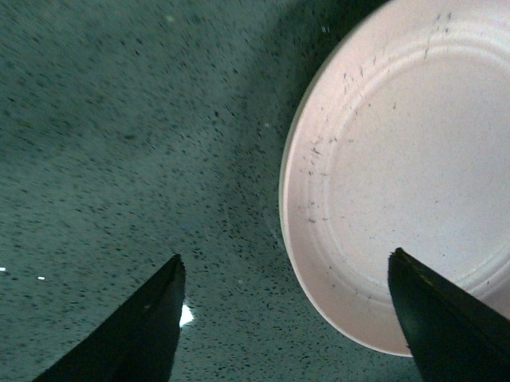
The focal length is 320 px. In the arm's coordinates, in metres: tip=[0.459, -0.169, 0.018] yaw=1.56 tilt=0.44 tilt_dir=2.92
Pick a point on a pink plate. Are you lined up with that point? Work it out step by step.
Pink plate: at (414, 159)
Spot straight below the gripper: (251, 213)
Error right in the image ≈ 0.105 m
Error up in the image ≈ 0.036 m
Image right, in the arm's axes = (cos(yaw), sin(yaw)) = (cos(1.56), sin(1.56)) = (0.011, 1.000)
Image up, in the arm's axes = (-sin(yaw), cos(yaw)) = (-1.000, 0.011)
Move = error right · image right + error up · image up = 0.105 · (0.011, 1.000) + 0.036 · (-1.000, 0.011) = (-0.035, 0.105) m
Target = tip + move = (0.459, -0.169) + (-0.035, 0.105) = (0.424, -0.064) m
Length of the move = √((-0.035)² + 0.105²) = 0.111 m
Lined up (within 0.02 m)? 0.111 ≥ 0.02, so no
